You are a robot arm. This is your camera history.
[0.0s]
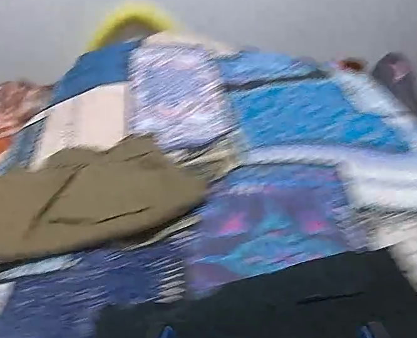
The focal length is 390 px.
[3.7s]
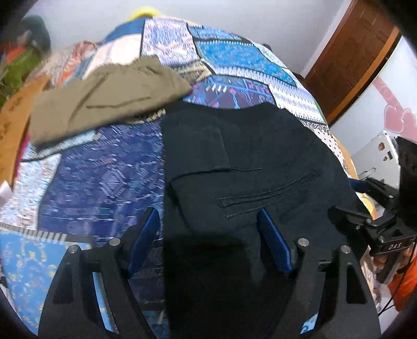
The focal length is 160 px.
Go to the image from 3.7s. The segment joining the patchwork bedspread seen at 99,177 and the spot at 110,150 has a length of 0.05 metres.
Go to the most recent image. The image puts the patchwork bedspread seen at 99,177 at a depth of 0.16 metres.
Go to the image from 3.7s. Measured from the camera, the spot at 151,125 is 0.23 metres away.
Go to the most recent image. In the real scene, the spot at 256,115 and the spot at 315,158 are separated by 0.09 metres, point to point.
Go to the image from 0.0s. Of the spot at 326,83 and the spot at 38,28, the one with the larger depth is the spot at 38,28.
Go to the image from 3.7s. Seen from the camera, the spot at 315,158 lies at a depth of 0.16 metres.
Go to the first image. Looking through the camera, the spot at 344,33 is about 1.67 metres away.
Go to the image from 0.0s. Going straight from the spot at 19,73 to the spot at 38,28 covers 0.21 metres.
